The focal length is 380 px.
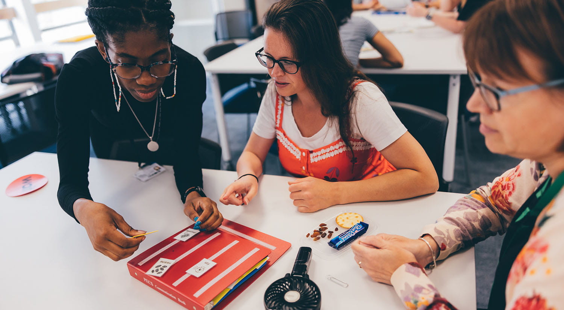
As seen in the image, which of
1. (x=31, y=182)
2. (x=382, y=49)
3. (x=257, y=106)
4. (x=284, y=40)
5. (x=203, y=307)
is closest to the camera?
(x=203, y=307)

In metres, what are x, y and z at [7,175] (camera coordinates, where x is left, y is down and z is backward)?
(1.08, 0.08, -1.48)

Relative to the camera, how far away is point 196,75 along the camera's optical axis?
1.34 meters

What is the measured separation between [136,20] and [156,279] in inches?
27.0

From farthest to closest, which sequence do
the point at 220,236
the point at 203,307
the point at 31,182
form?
the point at 31,182
the point at 220,236
the point at 203,307

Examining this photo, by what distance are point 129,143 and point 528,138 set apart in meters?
1.43

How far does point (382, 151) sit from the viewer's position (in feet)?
3.88

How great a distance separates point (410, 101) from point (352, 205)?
64.2 inches

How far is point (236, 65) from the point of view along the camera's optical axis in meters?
2.70

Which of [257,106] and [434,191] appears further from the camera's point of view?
[257,106]

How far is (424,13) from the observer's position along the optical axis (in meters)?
3.72

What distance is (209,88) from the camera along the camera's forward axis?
198 inches

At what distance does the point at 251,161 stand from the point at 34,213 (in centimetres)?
72

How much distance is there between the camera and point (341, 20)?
2.21m

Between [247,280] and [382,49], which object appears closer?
[247,280]

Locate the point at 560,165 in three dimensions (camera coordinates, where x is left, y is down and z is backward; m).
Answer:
(-0.48, 0.02, -0.65)

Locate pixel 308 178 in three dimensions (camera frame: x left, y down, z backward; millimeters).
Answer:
(-80, 70, -1120)

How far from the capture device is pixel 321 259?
0.90 metres

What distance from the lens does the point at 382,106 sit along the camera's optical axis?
1178 millimetres

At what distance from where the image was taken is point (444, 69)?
2.16 metres

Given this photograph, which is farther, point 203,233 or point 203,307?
point 203,233

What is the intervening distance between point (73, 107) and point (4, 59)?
8.78 ft

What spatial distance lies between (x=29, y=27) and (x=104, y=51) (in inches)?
152
